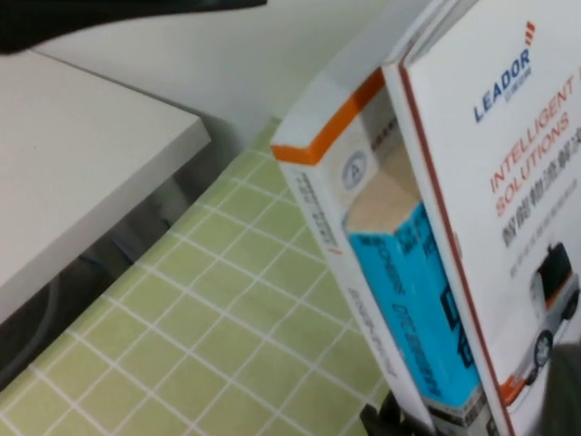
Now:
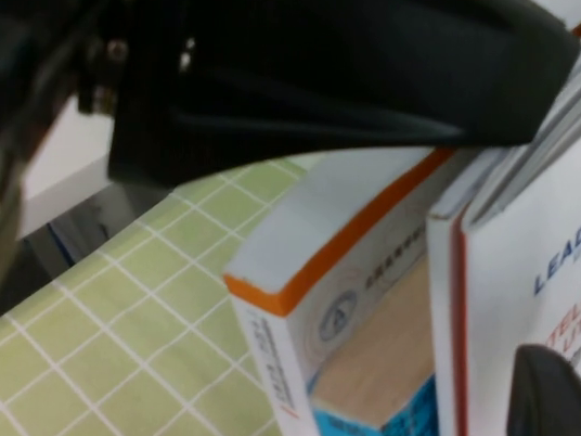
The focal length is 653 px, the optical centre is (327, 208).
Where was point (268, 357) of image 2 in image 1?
[311, 206]
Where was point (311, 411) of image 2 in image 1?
[348, 240]
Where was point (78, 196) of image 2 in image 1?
[142, 194]
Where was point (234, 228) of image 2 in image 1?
[279, 193]
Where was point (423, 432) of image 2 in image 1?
[428, 243]
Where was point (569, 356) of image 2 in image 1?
[531, 184]
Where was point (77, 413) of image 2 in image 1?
[177, 358]
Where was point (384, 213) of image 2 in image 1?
[374, 94]
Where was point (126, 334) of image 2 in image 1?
[204, 292]
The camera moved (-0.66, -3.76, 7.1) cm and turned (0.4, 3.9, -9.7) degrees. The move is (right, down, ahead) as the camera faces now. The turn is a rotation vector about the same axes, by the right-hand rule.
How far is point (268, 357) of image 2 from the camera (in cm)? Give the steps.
Same point in image 1: (311, 206)
Lens distortion: small
With the camera's turn undone = (311, 206) rotated by (-0.4, -3.9, 9.7) degrees = (267, 204)
Shift in y = 204 - 357 = -153 px
Pixels from centre = 204 - 208 = -4 px
Depth = (focal length · move down - pixels from centre · move ahead) / shift = (653 · (-3.76) - (-4) · 7.1) / (-153) = (-2455.28 - (-28.4)) / (-153) = -2426.88 / (-153) = 15.9 cm
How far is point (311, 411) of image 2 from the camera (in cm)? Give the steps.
Same point in image 1: (348, 240)
Lens distortion: small
With the camera's turn undone = (348, 240) rotated by (-0.4, -3.9, 9.7) degrees = (298, 244)
Shift in y = 244 - 411 = -167 px
Pixels from centre = 244 - 208 = 36 px
Depth = (focal length · move down - pixels from centre · move ahead) / shift = (653 · (-3.76) - 36 · 7.1) / (-167) = (-2455.28 - 255.6) / (-167) = -2710.88 / (-167) = 16.2 cm
